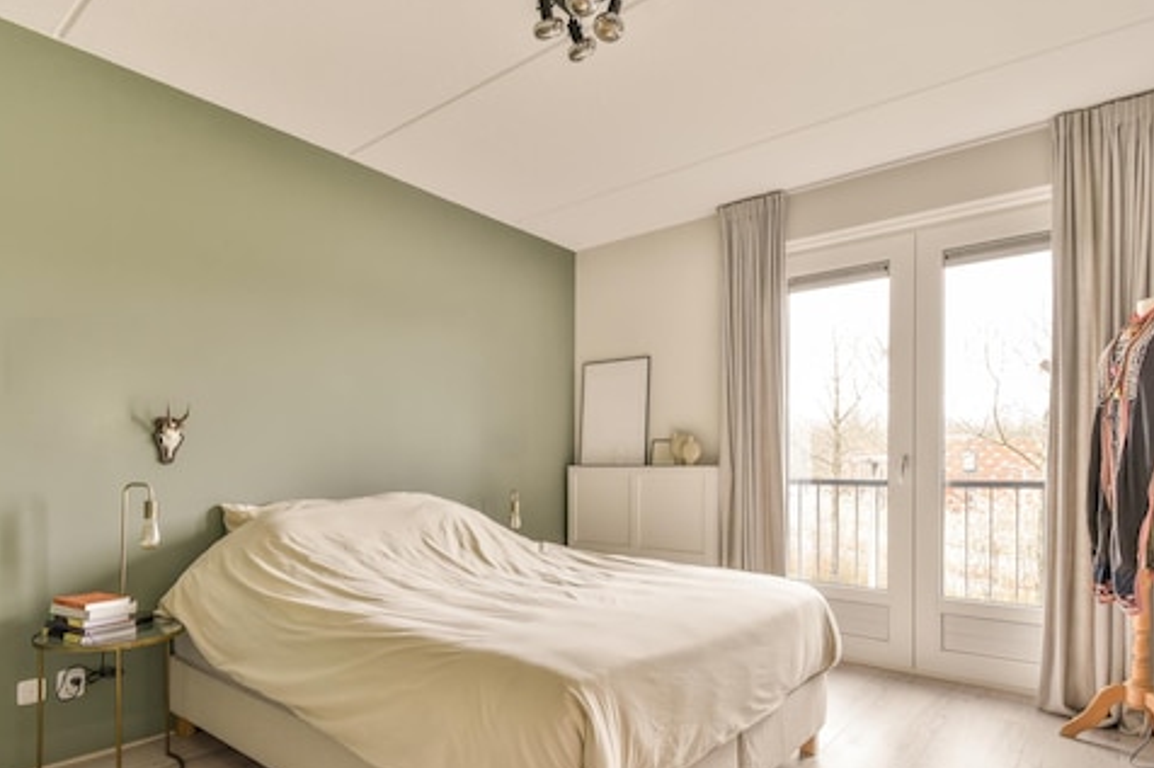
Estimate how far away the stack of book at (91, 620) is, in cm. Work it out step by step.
Edge pixels: (47, 618), (136, 619)
Real size ≈ 31.4 cm
Size in pixels = sqrt((136 - 47)^2 + (619 - 618)^2) = 89 px
Focal length ≈ 680 px
Distance from the camera = focal length * real size / size in pixels = 680 * 31.4 / 89 = 239.9 cm
